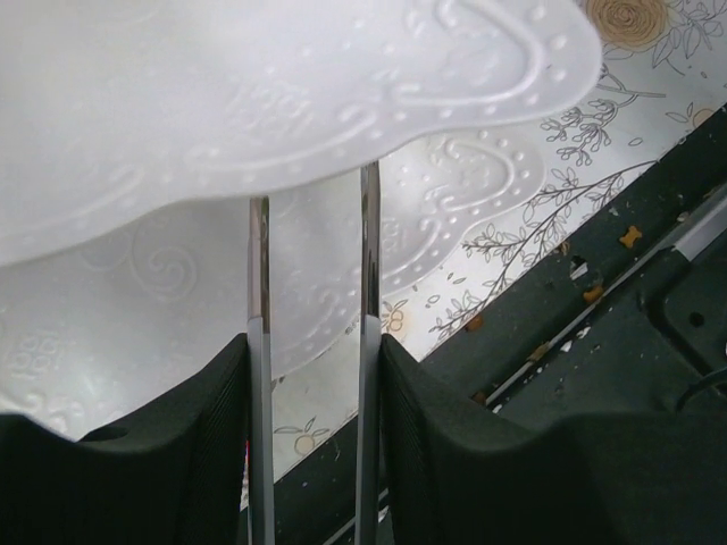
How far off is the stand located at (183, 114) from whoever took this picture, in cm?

roughly 8.8 centimeters

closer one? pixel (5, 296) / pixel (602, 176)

pixel (5, 296)

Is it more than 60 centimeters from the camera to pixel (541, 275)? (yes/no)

no

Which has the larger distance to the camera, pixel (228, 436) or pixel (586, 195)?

pixel (586, 195)

